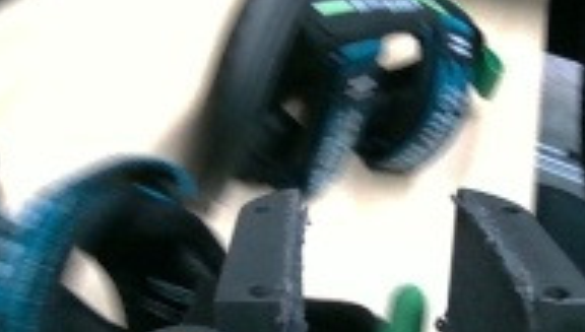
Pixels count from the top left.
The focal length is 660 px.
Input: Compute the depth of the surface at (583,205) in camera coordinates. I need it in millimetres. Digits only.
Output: 389
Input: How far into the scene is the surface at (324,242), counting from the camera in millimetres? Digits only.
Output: 250
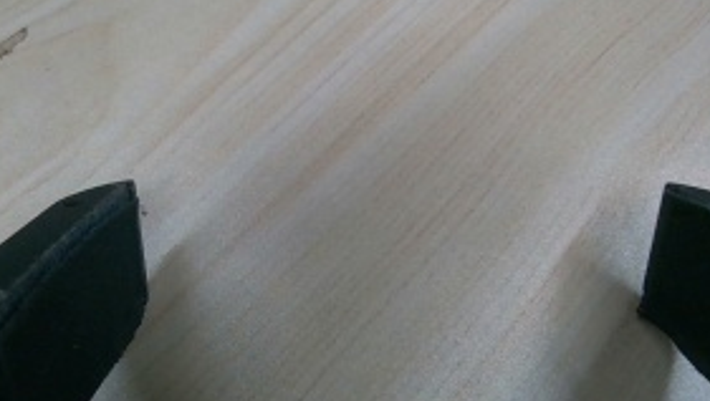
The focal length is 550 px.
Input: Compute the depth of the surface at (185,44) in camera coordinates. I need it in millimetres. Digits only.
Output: 128
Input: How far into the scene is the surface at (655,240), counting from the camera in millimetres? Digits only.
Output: 88
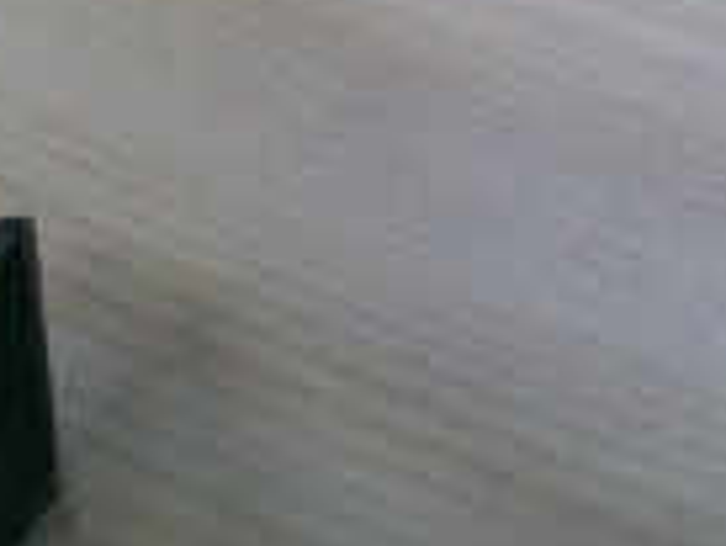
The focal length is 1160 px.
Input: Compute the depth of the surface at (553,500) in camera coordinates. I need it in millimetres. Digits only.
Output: 100
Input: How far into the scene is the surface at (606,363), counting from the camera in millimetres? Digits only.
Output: 104
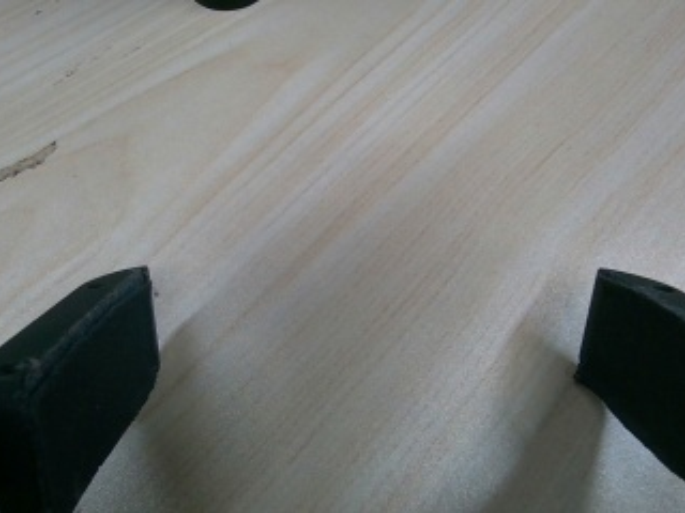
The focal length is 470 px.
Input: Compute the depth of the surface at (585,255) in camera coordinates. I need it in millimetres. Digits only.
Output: 119
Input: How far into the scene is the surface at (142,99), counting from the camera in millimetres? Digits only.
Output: 137
